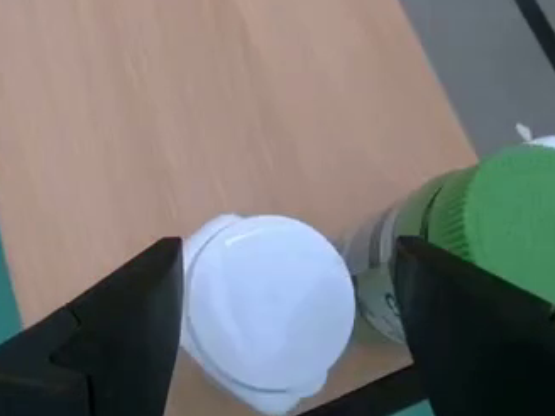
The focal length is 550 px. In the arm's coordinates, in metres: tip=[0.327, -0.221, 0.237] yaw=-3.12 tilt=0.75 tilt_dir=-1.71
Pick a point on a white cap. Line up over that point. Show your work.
White cap: pixel (271, 301)
Spot straight below the gripper: (265, 276)
Gap right in the image ≈ 0.002 m
Gap up in the image ≈ -0.005 m
Image right, in the arm's axes = (cos(yaw), sin(yaw)) = (cos(-3.12), sin(-3.12)) = (-1.000, -0.022)
Image up, in the arm's axes = (-sin(yaw), cos(yaw)) = (0.022, -1.000)
Move = gap right · image right + gap up · image up = 0.002 · (-1.000, -0.022) + (-0.005) · (0.022, -1.000) = (-0.002, 0.005) m
Goal = tip + move = (0.327, -0.221) + (-0.002, 0.005) = (0.325, -0.216) m
Distance to move = √((-0.002)² + 0.005²) = 0.005 m
Lined up before moving (within 0.02 m)? 0.005 < 0.02, so yes
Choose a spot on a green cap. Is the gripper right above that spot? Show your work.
Green cap: pixel (527, 210)
Spot straight below the gripper: (265, 276)
Gap right in the image ≈ 0.059 m
Gap up in the image ≈ 0.015 m
Image right, in the arm's axes = (cos(yaw), sin(yaw)) = (cos(-3.12), sin(-3.12)) = (-1.000, -0.022)
Image up, in the arm's axes = (-sin(yaw), cos(yaw)) = (0.022, -1.000)
Move = gap right · image right + gap up · image up = 0.059 · (-1.000, -0.022) + 0.015 · (0.022, -1.000) = (-0.059, -0.016) m
Goal = tip + move = (0.327, -0.221) + (-0.059, -0.016) = (0.268, -0.237) m
Distance to move = √((-0.059)² + (-0.016)²) = 0.061 m
Lined up (within 0.02 m)? 0.061 ≥ 0.02, so no
